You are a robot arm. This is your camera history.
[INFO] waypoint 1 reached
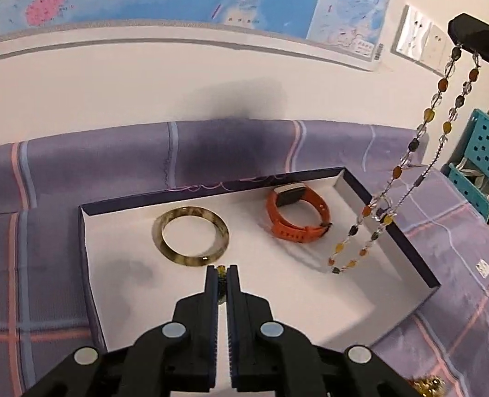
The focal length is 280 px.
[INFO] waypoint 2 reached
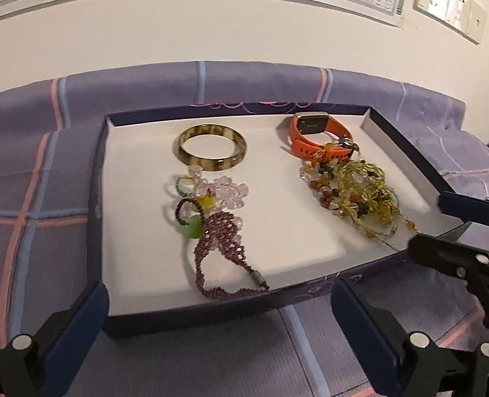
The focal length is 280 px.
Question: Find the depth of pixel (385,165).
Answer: About 11.0 inches.

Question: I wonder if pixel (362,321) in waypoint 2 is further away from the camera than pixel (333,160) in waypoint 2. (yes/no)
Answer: No.

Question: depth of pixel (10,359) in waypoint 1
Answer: Close to 4.6 inches.

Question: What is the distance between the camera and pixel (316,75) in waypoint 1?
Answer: Depth: 13.4 inches.

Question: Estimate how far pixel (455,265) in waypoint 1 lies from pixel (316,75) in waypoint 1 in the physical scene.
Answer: That's roughly 12.7 inches.

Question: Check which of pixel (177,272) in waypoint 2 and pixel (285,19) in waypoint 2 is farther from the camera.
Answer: The more distant is pixel (285,19) in waypoint 2.

